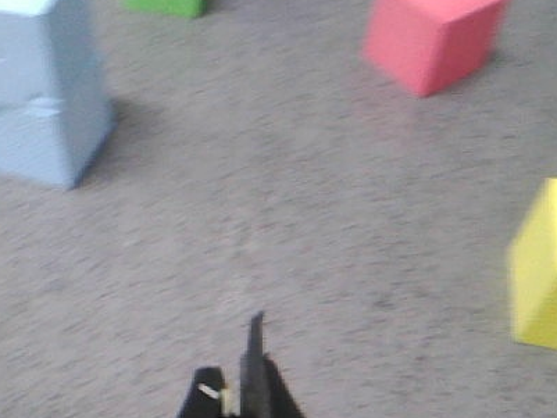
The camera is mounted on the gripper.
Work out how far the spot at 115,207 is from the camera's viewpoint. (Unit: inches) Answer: 15.8
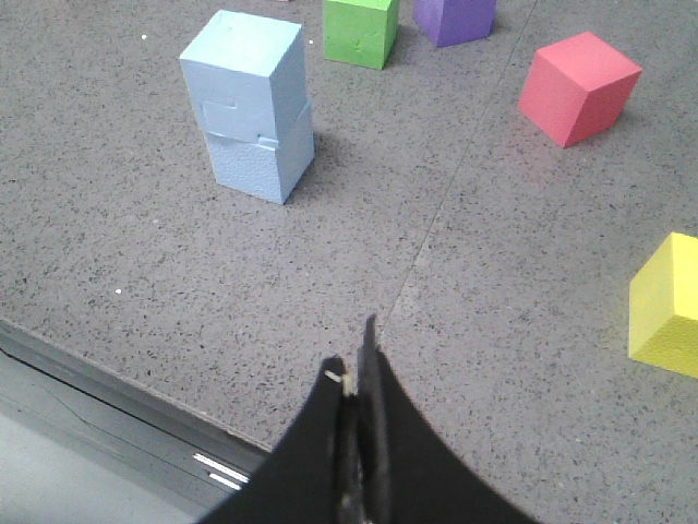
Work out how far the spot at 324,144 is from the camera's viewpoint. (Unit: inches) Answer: 18.2
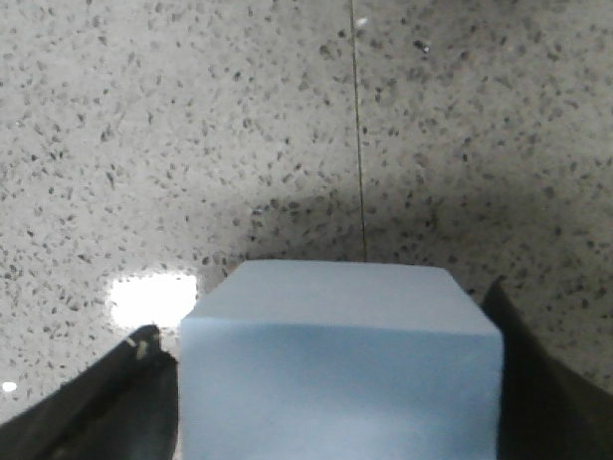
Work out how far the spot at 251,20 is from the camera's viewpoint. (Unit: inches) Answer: 5.6
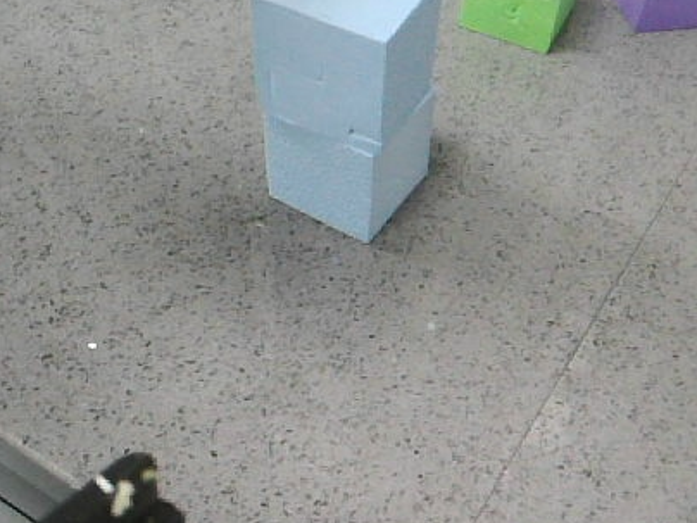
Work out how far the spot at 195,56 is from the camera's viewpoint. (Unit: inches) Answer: 19.9
